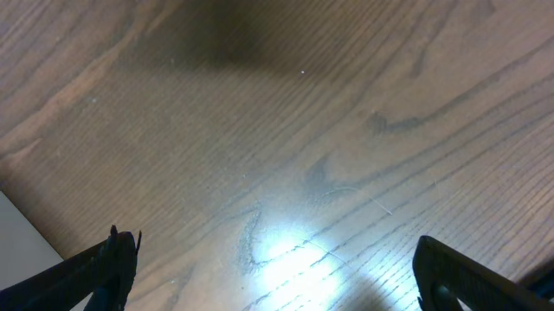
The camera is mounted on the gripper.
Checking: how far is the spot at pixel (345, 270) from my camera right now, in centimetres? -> It's about 25.6 centimetres away.
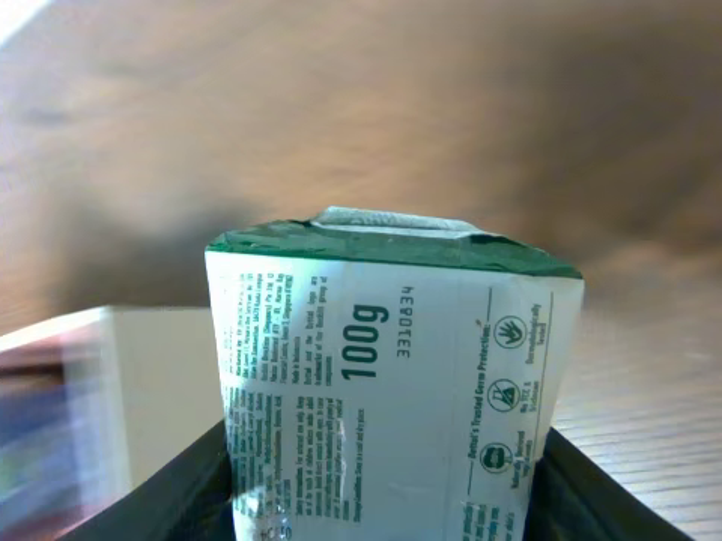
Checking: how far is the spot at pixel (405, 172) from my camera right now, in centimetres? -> It's about 22.7 centimetres away.
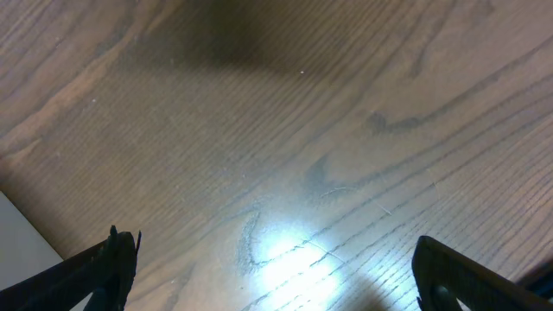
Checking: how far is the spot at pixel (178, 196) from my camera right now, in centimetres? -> It's about 25.5 centimetres away.
